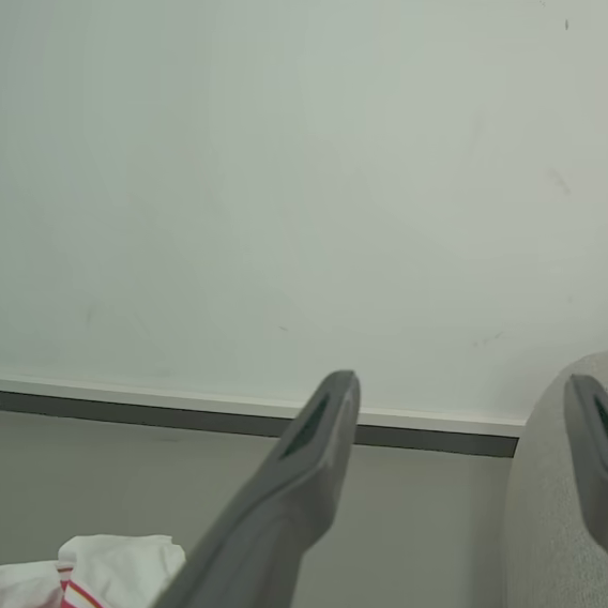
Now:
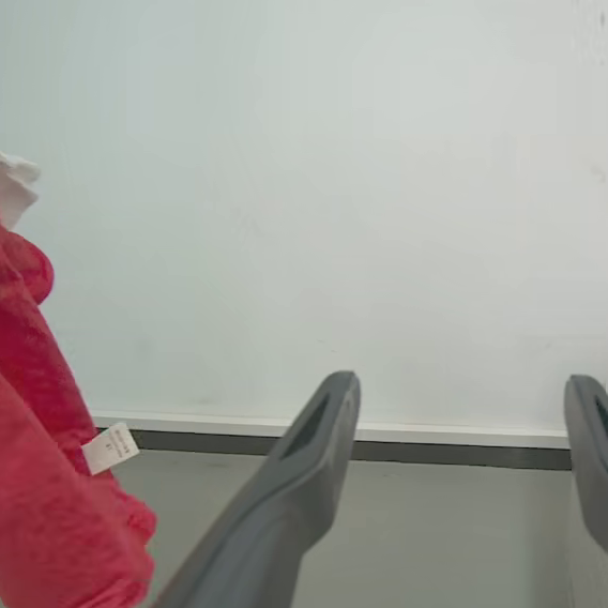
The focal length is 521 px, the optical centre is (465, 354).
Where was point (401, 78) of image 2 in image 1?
[369, 62]
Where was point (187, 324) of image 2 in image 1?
[136, 292]
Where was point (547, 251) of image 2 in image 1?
[502, 243]
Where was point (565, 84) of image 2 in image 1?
[528, 83]
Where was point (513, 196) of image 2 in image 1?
[472, 187]
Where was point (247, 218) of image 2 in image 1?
[205, 189]
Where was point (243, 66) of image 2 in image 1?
[210, 35]
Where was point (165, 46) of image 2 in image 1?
[130, 7]
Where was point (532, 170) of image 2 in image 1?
[492, 164]
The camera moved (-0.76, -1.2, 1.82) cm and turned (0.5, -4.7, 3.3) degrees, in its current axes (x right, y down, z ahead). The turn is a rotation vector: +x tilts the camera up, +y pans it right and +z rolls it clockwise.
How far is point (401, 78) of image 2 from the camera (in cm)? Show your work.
Match in image 1: (369, 62)
Lens distortion: small
Without the rotation = (369, 62) rotated by (-0.5, 4.7, -3.3) degrees = (397, 76)
Disparity in x = 397 − 401 = -4 px, too small to triangulate
Estimated depth ≈ 55.8 cm
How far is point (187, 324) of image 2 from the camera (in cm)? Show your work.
Match in image 1: (136, 292)
Lens distortion: small
Without the rotation = (136, 292) rotated by (-0.5, 4.7, -3.3) degrees = (190, 316)
Disparity in y = 316 − 324 = -8 px, too small to triangulate
Estimated depth ≈ 73.2 cm
